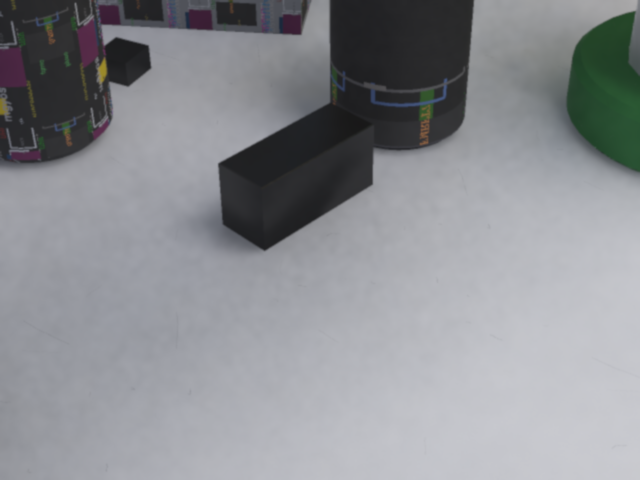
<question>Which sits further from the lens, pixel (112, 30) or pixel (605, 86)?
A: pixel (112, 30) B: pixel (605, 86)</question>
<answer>A</answer>
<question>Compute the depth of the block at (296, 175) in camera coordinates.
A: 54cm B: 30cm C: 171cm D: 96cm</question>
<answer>A</answer>
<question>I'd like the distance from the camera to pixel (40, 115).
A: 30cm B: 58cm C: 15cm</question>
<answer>B</answer>
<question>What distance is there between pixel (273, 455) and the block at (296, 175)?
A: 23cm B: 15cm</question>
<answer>B</answer>
